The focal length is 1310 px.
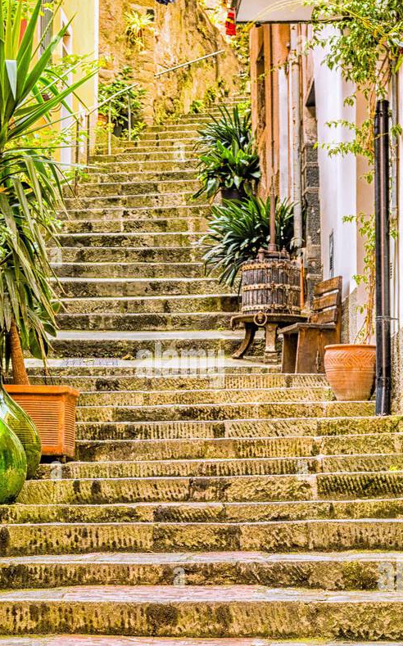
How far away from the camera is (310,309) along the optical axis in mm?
10284

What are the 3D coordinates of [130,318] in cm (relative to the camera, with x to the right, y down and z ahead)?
(-55, -3, 1011)

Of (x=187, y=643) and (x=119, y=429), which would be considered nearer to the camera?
(x=187, y=643)

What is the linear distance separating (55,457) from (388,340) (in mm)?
1951

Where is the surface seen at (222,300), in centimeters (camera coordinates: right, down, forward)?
(17, -18, 1079)

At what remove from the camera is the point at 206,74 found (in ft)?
74.3

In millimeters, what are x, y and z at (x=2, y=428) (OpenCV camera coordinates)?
(-907, 482, 5932)

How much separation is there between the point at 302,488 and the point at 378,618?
1652mm

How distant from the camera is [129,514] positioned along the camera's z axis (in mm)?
5782

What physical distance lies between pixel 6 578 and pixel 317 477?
5.73 ft

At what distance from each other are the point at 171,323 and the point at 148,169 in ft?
16.5

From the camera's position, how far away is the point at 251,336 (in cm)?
972

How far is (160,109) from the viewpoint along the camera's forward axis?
21.2 meters

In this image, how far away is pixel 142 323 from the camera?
10.1m

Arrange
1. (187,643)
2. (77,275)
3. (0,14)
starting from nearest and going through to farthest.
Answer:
(187,643) → (0,14) → (77,275)

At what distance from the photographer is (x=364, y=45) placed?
710cm

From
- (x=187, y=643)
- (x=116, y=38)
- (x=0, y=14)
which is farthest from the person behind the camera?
(x=116, y=38)

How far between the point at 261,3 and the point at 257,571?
5.52 metres

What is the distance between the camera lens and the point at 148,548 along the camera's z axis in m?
5.34

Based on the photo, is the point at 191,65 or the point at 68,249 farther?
the point at 191,65

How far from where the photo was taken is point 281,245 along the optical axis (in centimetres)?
1128

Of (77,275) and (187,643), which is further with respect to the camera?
(77,275)

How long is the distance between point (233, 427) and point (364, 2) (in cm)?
229
